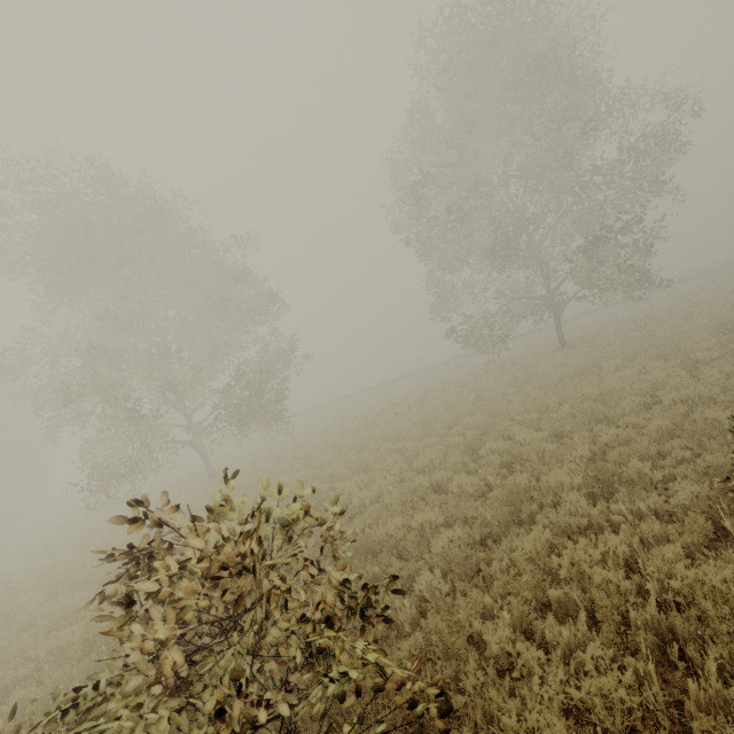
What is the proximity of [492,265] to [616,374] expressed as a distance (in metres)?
9.42

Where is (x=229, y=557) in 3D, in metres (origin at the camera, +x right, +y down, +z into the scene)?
(-1.03, 1.43, 2.75)

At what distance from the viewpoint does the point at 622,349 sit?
55.1 feet

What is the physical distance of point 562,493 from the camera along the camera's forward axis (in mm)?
6617

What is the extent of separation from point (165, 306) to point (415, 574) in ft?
68.9

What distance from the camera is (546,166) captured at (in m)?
17.3

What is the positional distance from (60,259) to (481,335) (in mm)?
21409

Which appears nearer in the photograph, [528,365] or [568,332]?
[528,365]

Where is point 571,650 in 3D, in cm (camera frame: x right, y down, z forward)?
(215, 298, 385)

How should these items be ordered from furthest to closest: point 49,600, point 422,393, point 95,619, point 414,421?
point 422,393 > point 414,421 > point 49,600 > point 95,619

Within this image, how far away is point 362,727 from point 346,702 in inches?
30.4

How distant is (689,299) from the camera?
23.2 metres

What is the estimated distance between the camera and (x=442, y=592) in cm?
523

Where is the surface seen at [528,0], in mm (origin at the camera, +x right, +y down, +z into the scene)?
(6833, -15538, 15562)

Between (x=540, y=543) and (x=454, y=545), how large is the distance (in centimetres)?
143

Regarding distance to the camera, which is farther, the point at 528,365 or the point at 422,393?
the point at 422,393

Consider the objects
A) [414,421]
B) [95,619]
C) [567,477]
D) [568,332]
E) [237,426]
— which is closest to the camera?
[95,619]

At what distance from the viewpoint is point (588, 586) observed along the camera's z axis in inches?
167

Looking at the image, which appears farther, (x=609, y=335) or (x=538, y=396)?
(x=609, y=335)

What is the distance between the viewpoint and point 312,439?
69.9 feet

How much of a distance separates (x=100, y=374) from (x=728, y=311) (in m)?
27.1

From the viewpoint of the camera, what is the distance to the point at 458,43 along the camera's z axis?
1703cm
